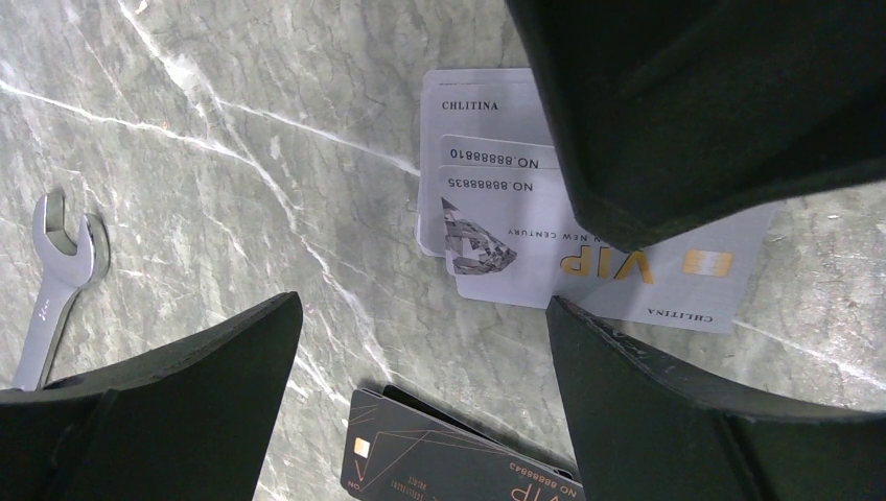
If the black card at (x=416, y=459) is struck on the side facing toward the wrench at (x=75, y=263), which way does it get knocked from the camera's view, left or right?
right
If a cover slid in from the right edge of the image, would the black card at (x=416, y=459) be hidden after or before the wrench at (x=75, y=263)?
before
